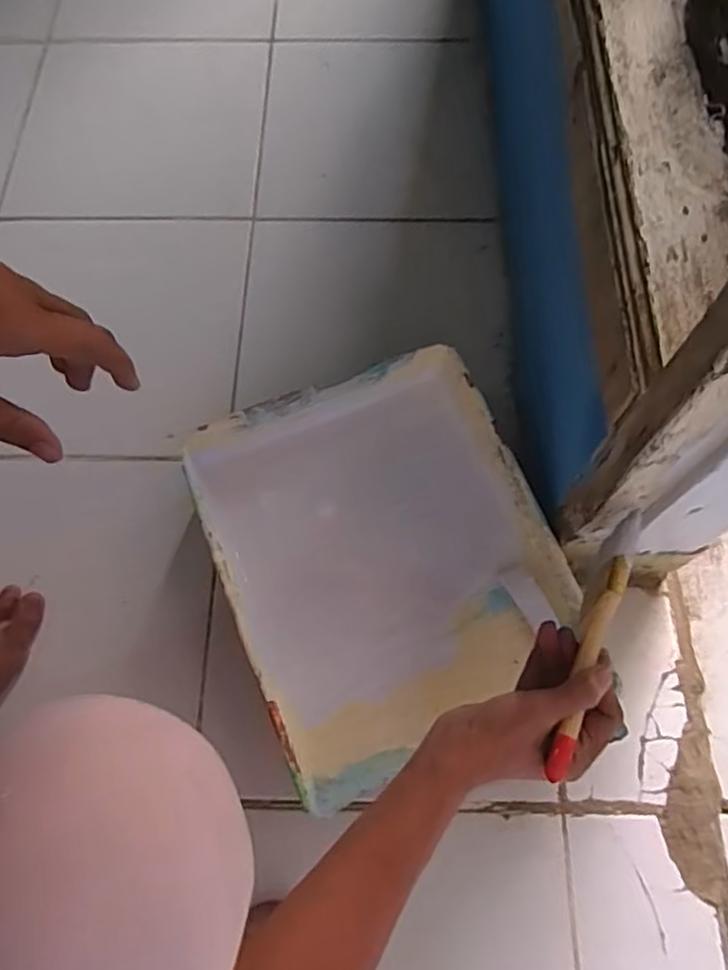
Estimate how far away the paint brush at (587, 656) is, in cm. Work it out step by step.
Edges: (631, 511), (554, 783)
Physical size parallel to the image plane ≈ 18.3 cm
Apparent size = √((631 − 554)² + (783 − 511)²) = 283 px
Focal length ≈ 650 px
Depth = focal length × physical size / apparent size = 650 × 18.3 / 283 = 42.0 cm
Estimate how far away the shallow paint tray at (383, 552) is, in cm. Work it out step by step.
Edges: (240, 411), (380, 790)
Physical size parallel to the image plane ≈ 37.0 cm
Apparent size = √((380 − 240)² + (790 − 411)²) = 404 px
Depth = focal length × physical size / apparent size = 650 × 37.0 / 404 = 59.5 cm
